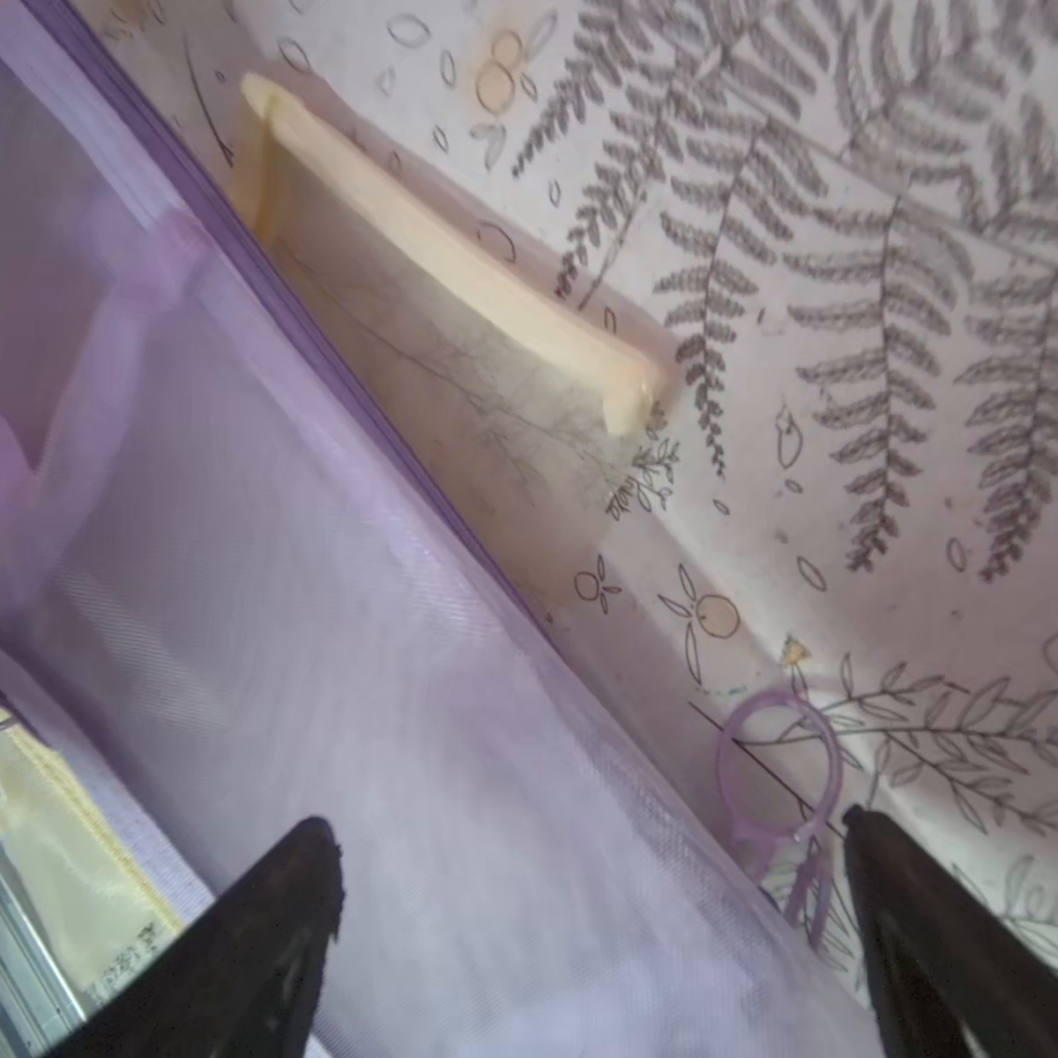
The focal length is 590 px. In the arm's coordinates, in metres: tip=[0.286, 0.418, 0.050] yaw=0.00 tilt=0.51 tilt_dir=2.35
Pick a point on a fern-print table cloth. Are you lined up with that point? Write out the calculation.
Fern-print table cloth: at (1024, 262)
Spot straight below the gripper: (649, 760)
Gap right in the image ≈ 0.059 m
Gap up in the image ≈ 0.087 m
Image right, in the arm's axes = (cos(yaw), sin(yaw)) = (cos(0.00), sin(0.00)) = (1.000, 0.000)
Image up, in the arm's axes = (-sin(yaw), cos(yaw)) = (0.000, 1.000)
Move = gap right × image right + gap up × image up = 0.059 × (1.000, 0.000) + 0.087 × (0.000, 1.000) = (0.059, 0.087) m
New position = tip + move = (0.286, 0.418) + (0.059, 0.087) = (0.345, 0.505) m
Distance to move = √(0.059² + 0.087²) = 0.105 m
Lined up (within 0.02 m)? 0.105 ≥ 0.02, so no
